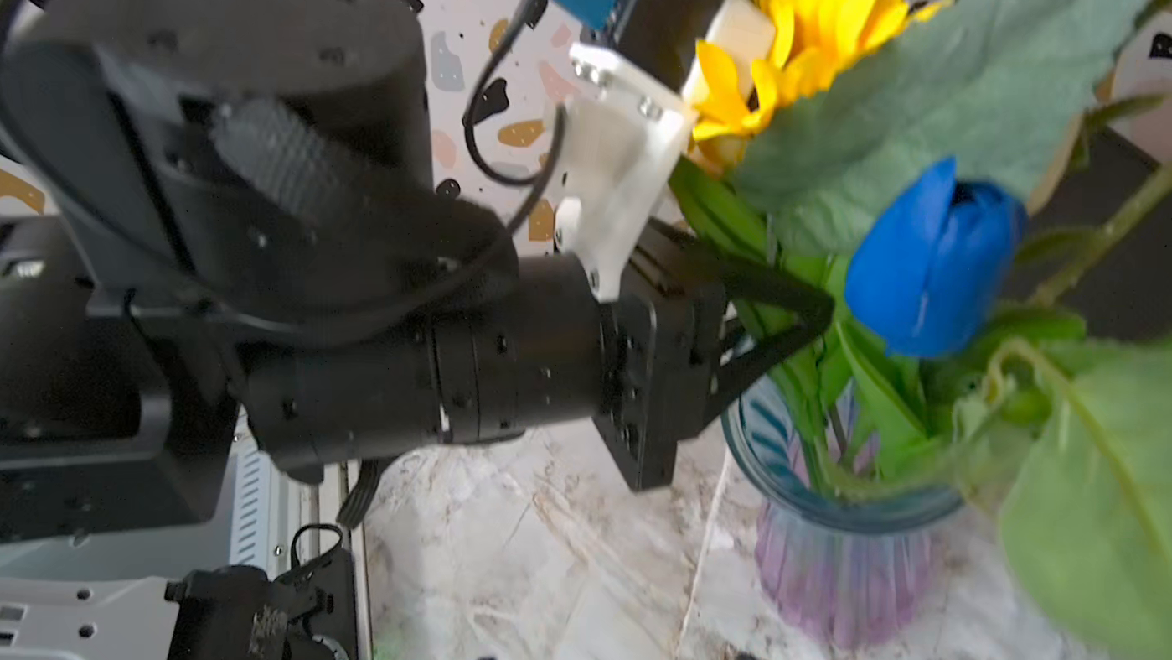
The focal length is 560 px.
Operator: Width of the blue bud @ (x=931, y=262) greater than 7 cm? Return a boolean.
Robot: false
